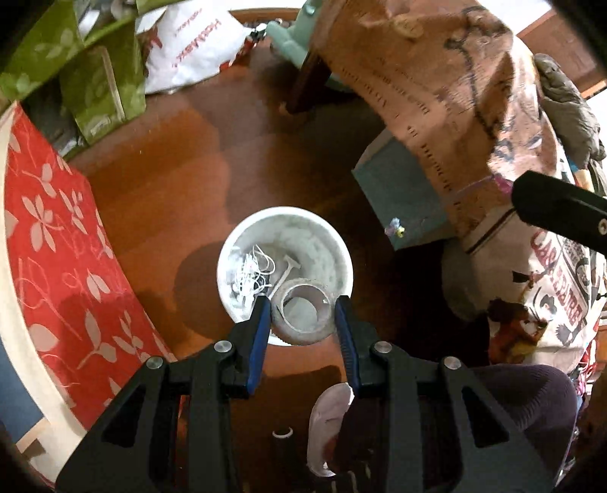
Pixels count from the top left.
Q: How far is point 324,361 from where the picture was taken?
(A) 216.1 cm
(B) 47.3 cm
(C) 462.2 cm
(D) 101.1 cm
A: B
Q: Give the depth of point 143,247 relative to the camera.
(A) 18.6 cm
(B) 27.2 cm
(C) 39.8 cm
(D) 58.2 cm
A: C
Q: Depth estimate for point 236,430, please.
(A) 38.0 cm
(B) 20.1 cm
(C) 72.0 cm
A: A
Q: Work out whether point 155,233 or point 347,128 is the more distant one.
(A) point 155,233
(B) point 347,128
A: B
